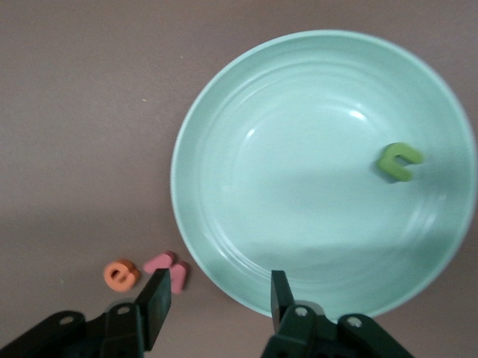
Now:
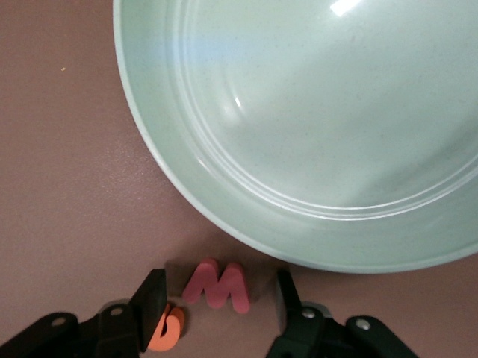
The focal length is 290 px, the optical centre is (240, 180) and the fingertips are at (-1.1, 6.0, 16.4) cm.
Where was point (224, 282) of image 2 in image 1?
[172, 270]
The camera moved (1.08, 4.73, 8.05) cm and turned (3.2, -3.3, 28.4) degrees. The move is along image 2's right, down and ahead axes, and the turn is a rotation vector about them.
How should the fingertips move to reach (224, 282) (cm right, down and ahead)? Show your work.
Match in image 1: (172, 270)
Lens distortion: small
Without the rotation = (172, 270) rotated by (-3.2, 3.3, -28.4) degrees = (243, 305)
Shift in y = 305 - 282 = 23 px
Pixels from centre = 305 - 180 = 125 px
Depth = (focal length × move down - pixels from centre × move ahead) / shift = (290 × 4.73 - 125 × 8.05) / 23 = (1371.7 - 1006.25) / 23 = 365.45 / 23 = 15.9 cm
Right of the camera = (x - centre x) × depth / focal length = (224 - 240) × 15.9 / 290 = -0.9 cm
Down from the camera = (y - centre y) × depth / focal length = (282 - 180) × 15.9 / 290 = 5.6 cm
From the fingertips = (right, down, depth) - fingertips = (-0.9, 5.6, 15.9) - (-1.1, 6.0, 16.4) = (0.2, -0.4, -0.5) cm
Would closing now pinch that exact spot? yes
